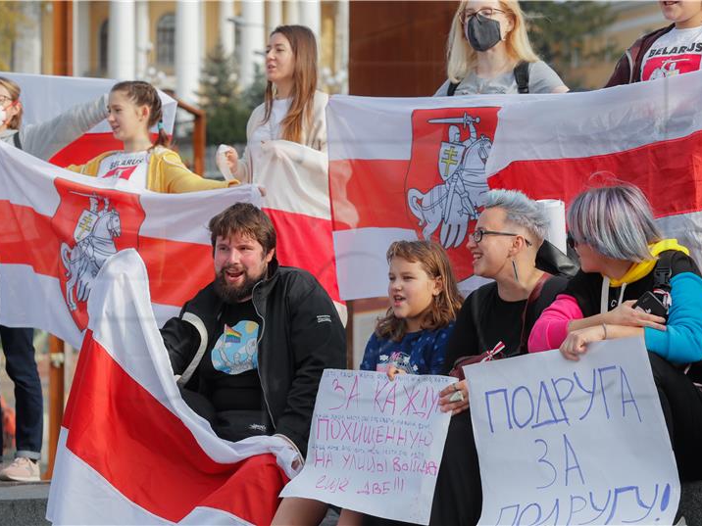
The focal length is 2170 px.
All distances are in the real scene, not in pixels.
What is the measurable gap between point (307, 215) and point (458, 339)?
286 cm

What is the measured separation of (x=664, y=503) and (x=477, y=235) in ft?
5.62

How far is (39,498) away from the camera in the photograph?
8559 millimetres

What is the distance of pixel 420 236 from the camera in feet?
30.8

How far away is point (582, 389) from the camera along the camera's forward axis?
6356 mm

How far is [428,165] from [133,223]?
147 centimetres

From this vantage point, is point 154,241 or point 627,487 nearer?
point 627,487

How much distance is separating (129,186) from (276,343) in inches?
91.0

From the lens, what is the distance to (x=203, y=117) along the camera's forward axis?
15640 millimetres

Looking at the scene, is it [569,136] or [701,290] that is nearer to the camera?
[701,290]

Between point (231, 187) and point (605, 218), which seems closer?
point (605, 218)

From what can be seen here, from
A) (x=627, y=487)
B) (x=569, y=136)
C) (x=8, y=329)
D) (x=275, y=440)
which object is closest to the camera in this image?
(x=627, y=487)

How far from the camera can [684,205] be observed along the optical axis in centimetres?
809

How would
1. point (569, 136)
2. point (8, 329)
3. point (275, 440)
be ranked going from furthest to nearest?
point (8, 329)
point (569, 136)
point (275, 440)

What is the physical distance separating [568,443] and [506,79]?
3.41 metres

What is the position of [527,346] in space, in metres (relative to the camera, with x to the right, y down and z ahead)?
(0.57, 0.27, 6.96)

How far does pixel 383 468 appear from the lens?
687 centimetres

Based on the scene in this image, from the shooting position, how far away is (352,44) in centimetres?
1353

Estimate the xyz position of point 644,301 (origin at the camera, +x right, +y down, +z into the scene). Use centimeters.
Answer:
(88, 11, 649)

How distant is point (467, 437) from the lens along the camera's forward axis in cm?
667

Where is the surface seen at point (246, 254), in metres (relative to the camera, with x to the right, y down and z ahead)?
(-0.39, -0.03, 8.17)

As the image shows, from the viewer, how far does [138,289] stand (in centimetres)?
795

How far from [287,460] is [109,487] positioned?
2.38ft
